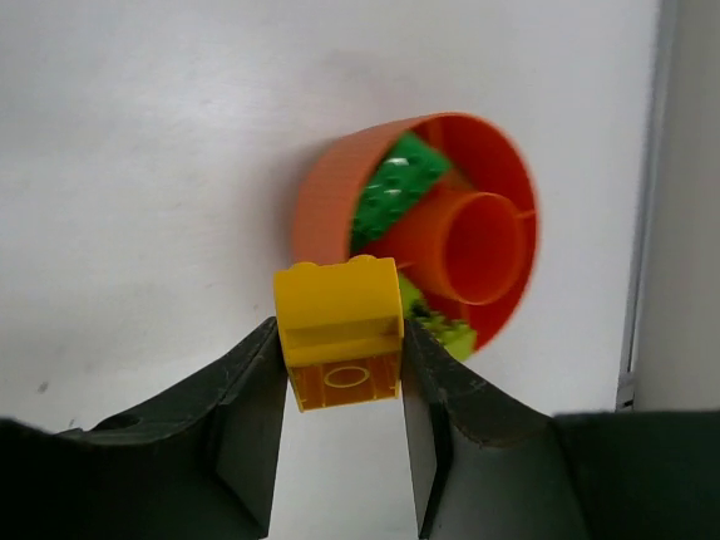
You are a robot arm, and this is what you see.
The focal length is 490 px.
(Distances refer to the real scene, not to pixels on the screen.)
1. Between the spot at x=467, y=323 and the spot at x=48, y=398, what's the distance?
247 millimeters
2. Between the spot at x=566, y=32 and the spot at x=410, y=333, what's the distance?
434 millimeters
3. Between the spot at x=542, y=33 and the spot at x=474, y=64, what's the distance?
87 millimeters
4. Is the spot at x=467, y=323 farther from the camera than the spot at x=650, y=209?
No
5. What's the camera's distance to the spot at x=566, y=32?
447 millimeters
6. Is the spot at x=48, y=398 nearer the camera than the spot at x=410, y=333 is?
No
7. Let me know the depth of the spot at x=542, y=33.
431 millimeters
8. Find the distance between the spot at x=474, y=64 and the camera.
397 millimeters
